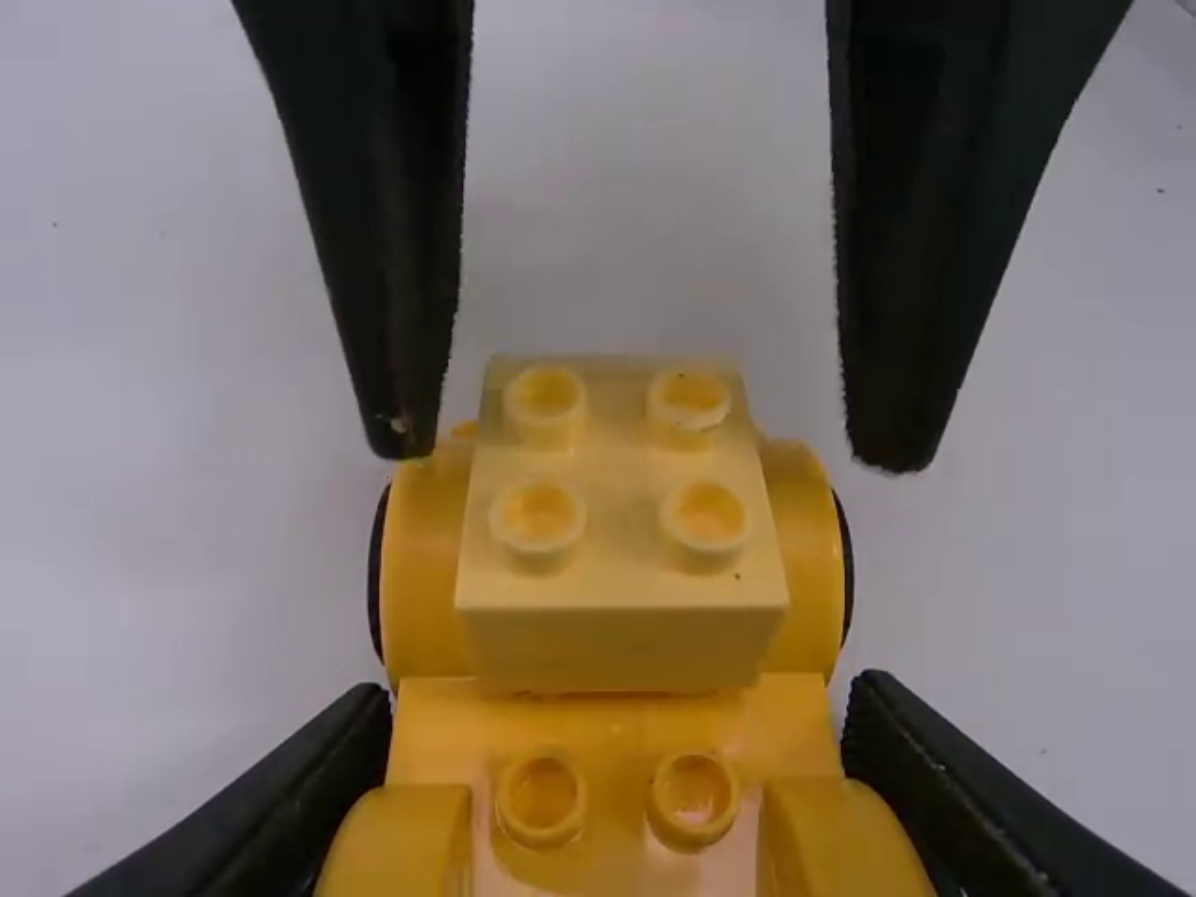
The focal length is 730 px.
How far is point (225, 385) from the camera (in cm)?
14.1
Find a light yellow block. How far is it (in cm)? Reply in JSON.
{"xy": [621, 569], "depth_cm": 7.6}
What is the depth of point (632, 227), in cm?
17.9
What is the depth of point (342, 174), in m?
0.065
